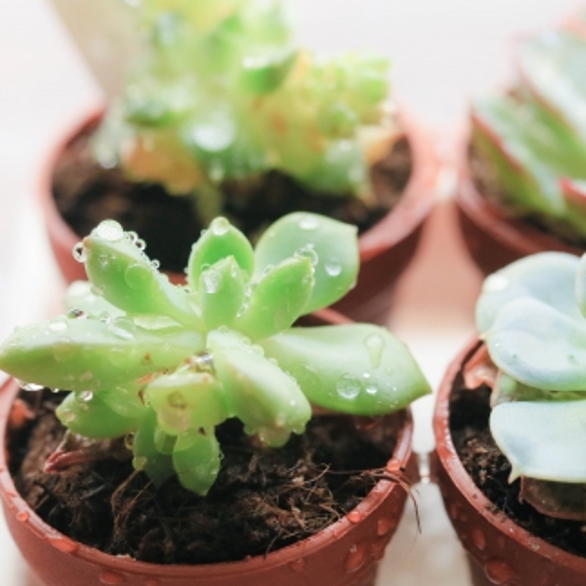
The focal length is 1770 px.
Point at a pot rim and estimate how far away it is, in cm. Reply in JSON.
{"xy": [172, 570], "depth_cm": 21.9}
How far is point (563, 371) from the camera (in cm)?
22.1
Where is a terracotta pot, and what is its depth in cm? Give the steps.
Location: (373, 243)
Endpoints: (40, 207), (420, 236)
Span in the image = √((420 − 40)² + (236 − 207)²) = 381 px
True span ≈ 6.2 cm
Distance = focal length × true span / span in the image = 1770 × 6.2 / 381 = 28.8 cm
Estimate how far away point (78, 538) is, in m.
0.23
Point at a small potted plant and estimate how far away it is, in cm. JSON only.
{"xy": [579, 141], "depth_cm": 28.1}
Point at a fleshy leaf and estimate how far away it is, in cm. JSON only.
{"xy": [93, 353], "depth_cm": 21.6}
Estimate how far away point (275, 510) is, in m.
0.22
